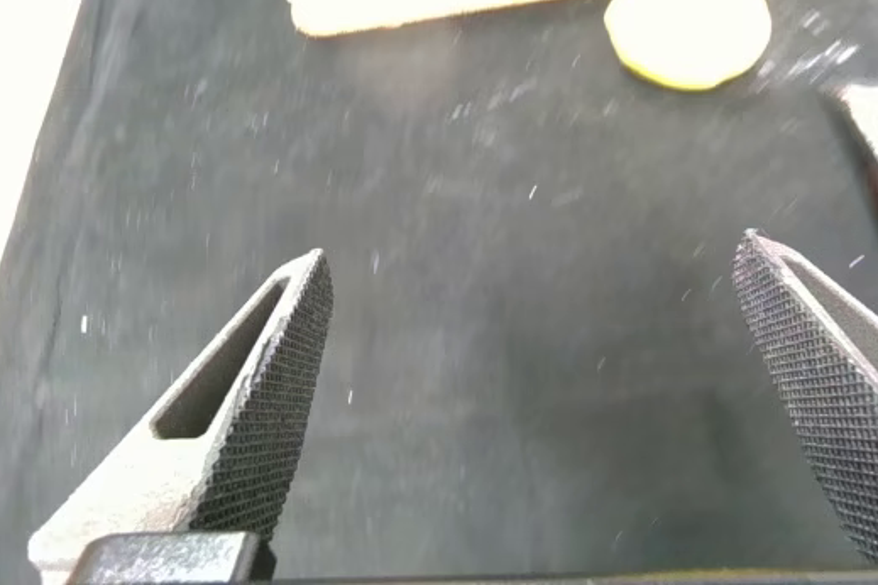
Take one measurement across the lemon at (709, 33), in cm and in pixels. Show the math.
Actual size ≈ 9.1 cm
Edges: (608, 33), (770, 33)
Size in pixels = 770 - 608 = 162 px
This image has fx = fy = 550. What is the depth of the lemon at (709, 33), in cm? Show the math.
Depth = focal length * actual size / size in pixels = 550 * 9.1 / 162 = 30.9 cm
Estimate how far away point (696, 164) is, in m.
0.318
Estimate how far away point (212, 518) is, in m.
0.071
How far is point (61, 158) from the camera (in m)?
0.359
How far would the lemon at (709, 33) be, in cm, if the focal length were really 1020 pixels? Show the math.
Depth = focal length * actual size / size in pixels = 1020 * 9.1 / 162 = 57.3 cm
